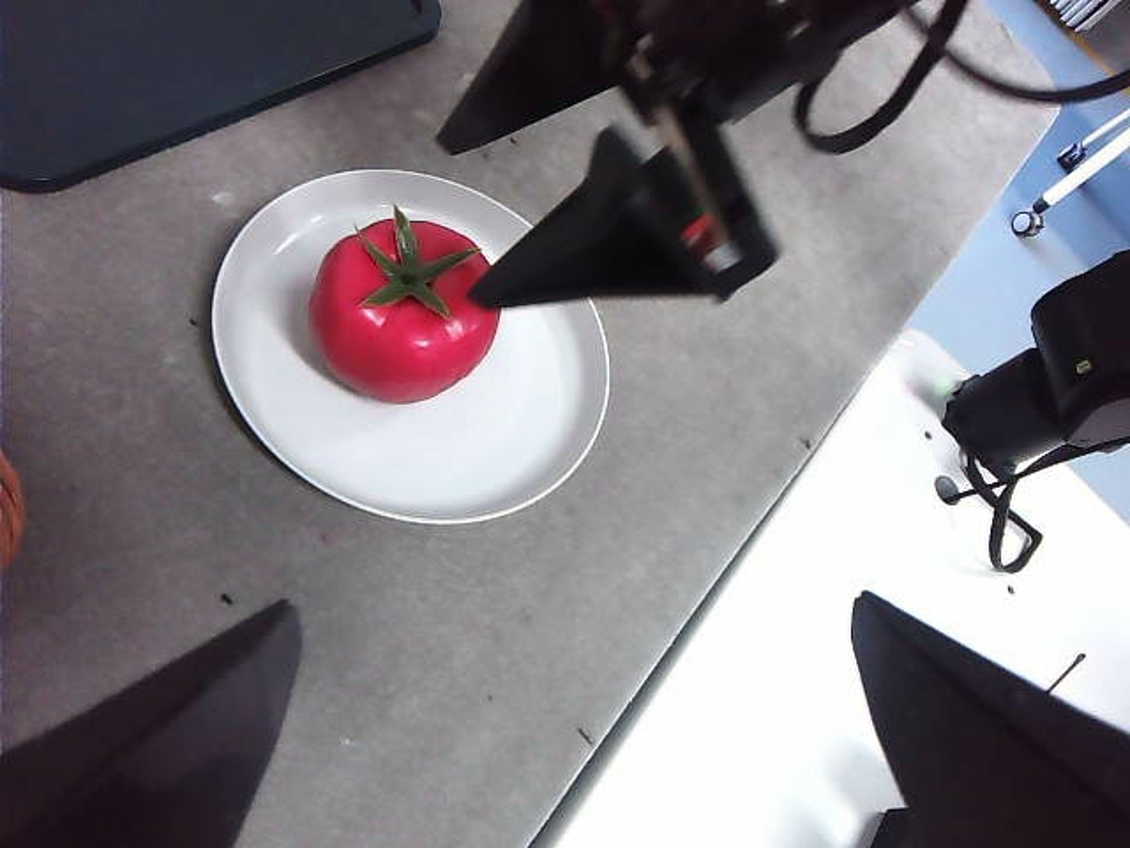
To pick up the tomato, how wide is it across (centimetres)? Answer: 8.0 cm
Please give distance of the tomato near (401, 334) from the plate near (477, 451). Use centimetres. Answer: 7.5 cm
